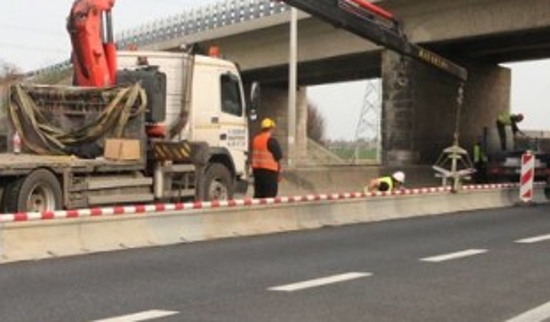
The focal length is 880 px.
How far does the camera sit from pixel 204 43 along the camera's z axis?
1567 inches

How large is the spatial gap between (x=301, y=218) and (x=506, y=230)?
3530 millimetres

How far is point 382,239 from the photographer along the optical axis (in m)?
13.3

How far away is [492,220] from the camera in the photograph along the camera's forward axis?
56.0 feet

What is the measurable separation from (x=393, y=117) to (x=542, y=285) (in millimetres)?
21765

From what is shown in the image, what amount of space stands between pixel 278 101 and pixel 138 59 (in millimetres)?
34515

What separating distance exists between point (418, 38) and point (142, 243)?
1823 cm

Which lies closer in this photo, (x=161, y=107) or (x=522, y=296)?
(x=522, y=296)

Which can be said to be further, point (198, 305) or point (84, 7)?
point (84, 7)

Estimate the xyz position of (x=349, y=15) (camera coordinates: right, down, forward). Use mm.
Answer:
(1801, -3533, 21245)

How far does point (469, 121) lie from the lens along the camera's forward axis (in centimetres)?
3247

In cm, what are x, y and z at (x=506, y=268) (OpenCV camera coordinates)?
(272, 126, 1019)

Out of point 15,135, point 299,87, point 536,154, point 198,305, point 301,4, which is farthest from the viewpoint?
point 299,87

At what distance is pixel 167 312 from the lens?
23.7 ft

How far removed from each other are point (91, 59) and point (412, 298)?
910 cm

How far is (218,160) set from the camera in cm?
1679

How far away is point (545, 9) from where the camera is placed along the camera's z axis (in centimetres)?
2402

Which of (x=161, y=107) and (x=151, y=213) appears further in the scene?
(x=161, y=107)

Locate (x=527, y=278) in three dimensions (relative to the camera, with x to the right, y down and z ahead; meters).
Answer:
(2.74, 1.28, 9.36)

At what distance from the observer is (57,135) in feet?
48.8

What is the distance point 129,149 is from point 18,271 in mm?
5312

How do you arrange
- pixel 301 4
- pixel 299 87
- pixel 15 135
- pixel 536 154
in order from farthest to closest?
pixel 299 87
pixel 536 154
pixel 301 4
pixel 15 135

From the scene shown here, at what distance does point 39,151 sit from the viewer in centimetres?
1465
